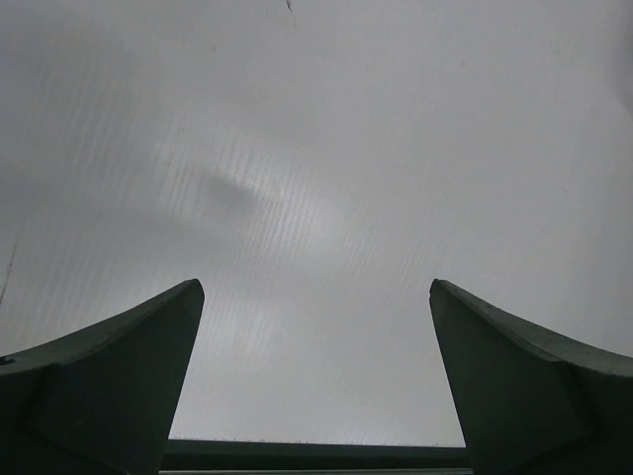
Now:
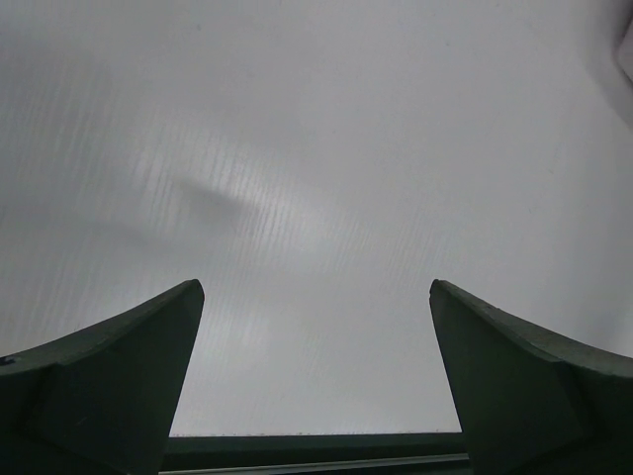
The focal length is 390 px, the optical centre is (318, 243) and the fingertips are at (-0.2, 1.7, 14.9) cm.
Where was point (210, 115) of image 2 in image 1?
[230, 109]
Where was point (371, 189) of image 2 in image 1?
[384, 191]
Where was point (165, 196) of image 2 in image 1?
[183, 185]
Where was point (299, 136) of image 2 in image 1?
[316, 133]
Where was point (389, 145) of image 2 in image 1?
[404, 150]
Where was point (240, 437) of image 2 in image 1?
[241, 443]
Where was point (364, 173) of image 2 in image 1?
[378, 175]
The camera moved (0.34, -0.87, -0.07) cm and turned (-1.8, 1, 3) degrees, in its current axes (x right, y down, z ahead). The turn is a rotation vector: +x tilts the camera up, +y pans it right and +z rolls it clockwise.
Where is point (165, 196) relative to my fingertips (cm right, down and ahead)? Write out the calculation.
In image 1: (183, 185)
Lens distortion: small
With the camera's turn undone = (183, 185) rotated by (1.8, -1, -3) degrees = (171, 179)
Shift in y = 179 − 196 = -17 px
Pixels from centre = 179 − 243 = -64 px
Depth = (focal length × move down − pixels from centre × move ahead) / shift = (390 × (-0.87) − (-64) × (-0.07)) / (-17) = (-339.3 − 4.48) / (-17) = -343.78 / (-17) = 20.2 cm
Right of the camera = (x − centre x) × depth / focal length = (165 − 318) × 20.2 / 390 = -7.9 cm
Down from the camera = (y − centre y) × depth / focal length = (196 − 243) × 20.2 / 390 = -2.4 cm
Offset = (right, down, depth) − fingertips = (-7.9, -2.4, 20.2) − (-0.2, 1.7, 14.9) = (-7.7, -4.1, 5.3) cm
Would the fingertips close on that exact spot? no
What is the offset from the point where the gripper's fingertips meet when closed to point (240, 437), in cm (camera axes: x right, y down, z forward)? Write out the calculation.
In image 1: (241, 443)
Lens distortion: small
With the camera's turn undone = (241, 443) rotated by (1.8, -1, -3) degrees = (245, 432)
Shift in x = 245 − 240 = 5 px, too small to triangulate
Estimated depth ≈ 25.7 cm
Right of the camera = (x − centre x) × depth / focal length = (240 − 318) × 25.7 / 390 = -5.1 cm
Down from the camera = (y − centre y) × depth / focal length = (437 − 243) × 25.7 / 390 = 12.8 cm
Offset = (right, down, depth) − fingertips = (-5.1, 12.8, 25.7) − (-0.2, 1.7, 14.9) = (-4.9, 11.1, 10.8) cm
Would the fingertips close on that exact spot? no
